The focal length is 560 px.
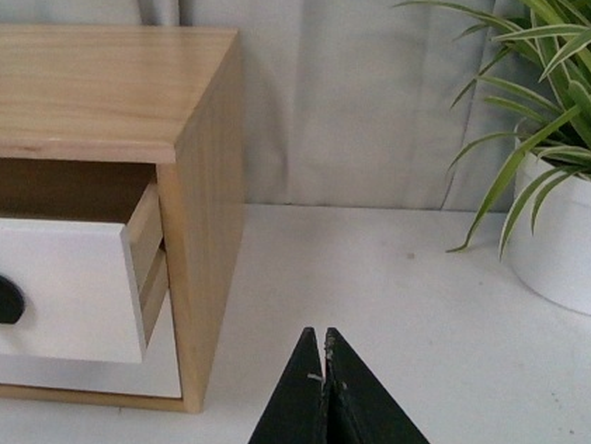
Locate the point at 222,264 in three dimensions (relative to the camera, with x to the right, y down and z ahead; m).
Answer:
(-0.059, 0.034, 0.450)

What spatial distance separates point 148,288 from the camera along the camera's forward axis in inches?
10.88

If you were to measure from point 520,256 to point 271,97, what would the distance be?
0.278 m

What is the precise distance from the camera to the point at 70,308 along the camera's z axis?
255 mm

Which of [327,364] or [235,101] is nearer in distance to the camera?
[327,364]

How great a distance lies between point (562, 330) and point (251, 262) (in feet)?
0.913

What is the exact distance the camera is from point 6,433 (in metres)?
0.368

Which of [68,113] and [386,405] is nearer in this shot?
[386,405]

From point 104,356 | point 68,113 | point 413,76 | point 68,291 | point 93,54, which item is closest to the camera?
point 68,291

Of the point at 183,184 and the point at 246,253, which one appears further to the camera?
the point at 246,253

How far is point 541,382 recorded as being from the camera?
43.4 centimetres

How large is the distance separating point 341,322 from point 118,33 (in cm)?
31.8

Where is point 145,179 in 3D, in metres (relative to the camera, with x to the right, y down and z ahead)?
(-0.082, -0.024, 0.302)

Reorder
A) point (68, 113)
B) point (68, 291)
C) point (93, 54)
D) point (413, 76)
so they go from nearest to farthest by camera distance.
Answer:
1. point (68, 291)
2. point (68, 113)
3. point (93, 54)
4. point (413, 76)

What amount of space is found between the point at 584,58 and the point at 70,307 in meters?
0.395

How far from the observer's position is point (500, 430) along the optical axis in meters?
0.396

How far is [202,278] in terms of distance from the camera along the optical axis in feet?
1.198

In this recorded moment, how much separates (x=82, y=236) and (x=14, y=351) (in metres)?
0.085

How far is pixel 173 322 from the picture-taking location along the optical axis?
341mm

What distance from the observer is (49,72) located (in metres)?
0.385

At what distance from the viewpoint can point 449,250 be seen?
568 mm

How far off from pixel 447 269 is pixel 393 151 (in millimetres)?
133

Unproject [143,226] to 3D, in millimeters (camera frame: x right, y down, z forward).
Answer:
(-73, 2, 267)
